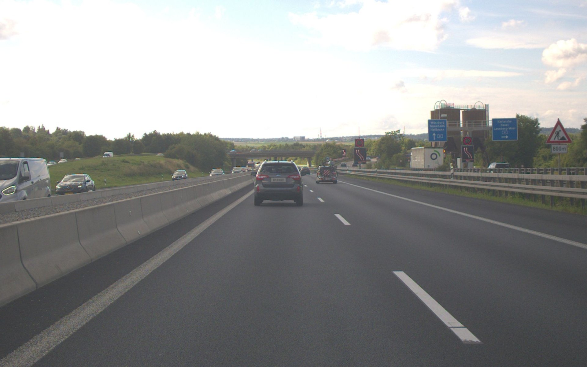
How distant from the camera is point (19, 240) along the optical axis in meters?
12.3

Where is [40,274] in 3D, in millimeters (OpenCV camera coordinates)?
(-3039, 1132, 12673)

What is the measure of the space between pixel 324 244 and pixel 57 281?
776 cm

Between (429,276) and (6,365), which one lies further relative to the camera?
(429,276)

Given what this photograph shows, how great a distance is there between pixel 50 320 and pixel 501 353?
4449 mm

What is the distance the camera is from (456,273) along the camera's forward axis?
14.8 metres

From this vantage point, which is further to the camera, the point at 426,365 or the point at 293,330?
the point at 293,330

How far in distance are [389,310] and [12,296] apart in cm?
404

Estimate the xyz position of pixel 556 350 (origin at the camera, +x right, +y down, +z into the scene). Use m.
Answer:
(2.22, 1.42, 8.79)

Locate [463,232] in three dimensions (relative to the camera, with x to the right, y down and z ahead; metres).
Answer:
(3.83, 1.17, 23.37)

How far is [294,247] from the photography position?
19269 millimetres

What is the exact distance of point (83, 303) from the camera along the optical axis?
1119 centimetres

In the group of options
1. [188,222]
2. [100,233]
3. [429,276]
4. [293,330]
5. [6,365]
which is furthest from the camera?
[188,222]

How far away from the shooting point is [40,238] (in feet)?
43.4

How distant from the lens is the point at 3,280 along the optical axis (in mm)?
11119

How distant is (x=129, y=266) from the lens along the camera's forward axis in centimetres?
1557

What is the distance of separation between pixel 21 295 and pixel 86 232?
4.68 metres

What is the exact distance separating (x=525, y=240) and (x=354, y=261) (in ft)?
18.4

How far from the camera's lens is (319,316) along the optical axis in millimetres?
10657

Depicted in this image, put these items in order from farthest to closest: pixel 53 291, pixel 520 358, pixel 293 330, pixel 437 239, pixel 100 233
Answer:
pixel 437 239 > pixel 100 233 > pixel 53 291 > pixel 293 330 > pixel 520 358

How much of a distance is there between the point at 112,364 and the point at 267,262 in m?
8.32

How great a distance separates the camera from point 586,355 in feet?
27.7

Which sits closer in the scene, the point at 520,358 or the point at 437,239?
the point at 520,358
